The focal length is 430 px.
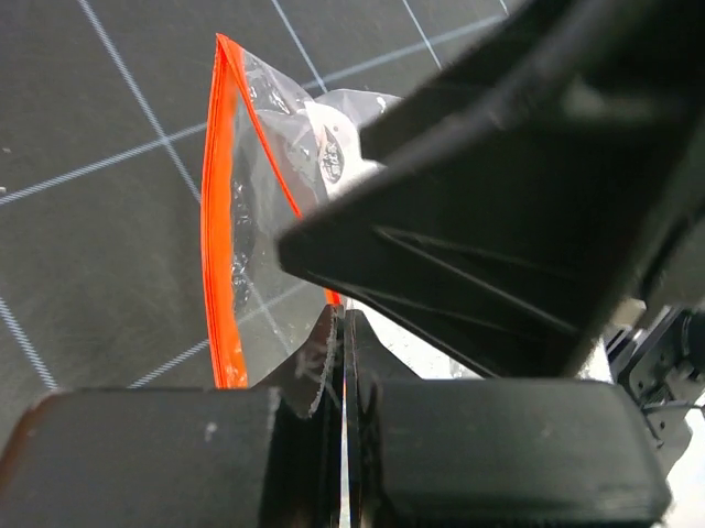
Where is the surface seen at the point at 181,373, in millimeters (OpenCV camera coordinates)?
(-89, 55, 223)

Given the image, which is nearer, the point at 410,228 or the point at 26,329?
the point at 410,228

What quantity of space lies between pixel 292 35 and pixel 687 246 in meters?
0.268

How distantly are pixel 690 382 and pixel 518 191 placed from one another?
41.1 cm

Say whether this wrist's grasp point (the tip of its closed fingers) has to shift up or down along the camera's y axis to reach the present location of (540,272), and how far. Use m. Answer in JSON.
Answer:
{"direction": "up", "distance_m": 0.017}

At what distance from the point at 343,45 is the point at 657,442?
0.399 m

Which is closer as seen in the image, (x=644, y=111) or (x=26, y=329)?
(x=644, y=111)

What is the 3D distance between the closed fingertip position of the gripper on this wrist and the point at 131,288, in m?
0.130

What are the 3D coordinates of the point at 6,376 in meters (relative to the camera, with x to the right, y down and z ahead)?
(-0.156, 0.050, 0.192)

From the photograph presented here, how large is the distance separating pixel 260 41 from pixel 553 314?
259 mm

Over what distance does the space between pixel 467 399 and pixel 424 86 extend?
0.455ft

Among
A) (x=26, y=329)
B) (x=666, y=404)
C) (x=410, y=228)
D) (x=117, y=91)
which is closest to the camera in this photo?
(x=410, y=228)

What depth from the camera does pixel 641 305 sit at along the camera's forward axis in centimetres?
9.7

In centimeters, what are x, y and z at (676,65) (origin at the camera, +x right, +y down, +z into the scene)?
(4.6, -2.9, 6.1)

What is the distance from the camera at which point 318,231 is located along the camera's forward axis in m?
0.109

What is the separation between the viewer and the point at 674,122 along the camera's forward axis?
0.204 ft

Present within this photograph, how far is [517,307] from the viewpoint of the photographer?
9.2 centimetres

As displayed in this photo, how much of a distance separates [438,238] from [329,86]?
0.747 ft

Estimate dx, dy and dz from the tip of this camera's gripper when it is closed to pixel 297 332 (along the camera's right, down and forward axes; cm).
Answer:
(-2.9, 2.0, 10.3)

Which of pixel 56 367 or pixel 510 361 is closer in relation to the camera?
pixel 510 361

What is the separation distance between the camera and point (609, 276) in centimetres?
7.5

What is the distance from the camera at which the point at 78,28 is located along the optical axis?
22.8cm

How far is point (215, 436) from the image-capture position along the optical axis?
32 millimetres

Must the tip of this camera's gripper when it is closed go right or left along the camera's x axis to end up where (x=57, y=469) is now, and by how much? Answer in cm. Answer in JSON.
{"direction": "left", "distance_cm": 1.8}

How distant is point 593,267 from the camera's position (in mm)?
79

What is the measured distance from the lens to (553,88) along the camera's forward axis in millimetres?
66

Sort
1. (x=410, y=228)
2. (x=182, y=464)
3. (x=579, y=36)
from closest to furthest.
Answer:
(x=182, y=464)
(x=579, y=36)
(x=410, y=228)
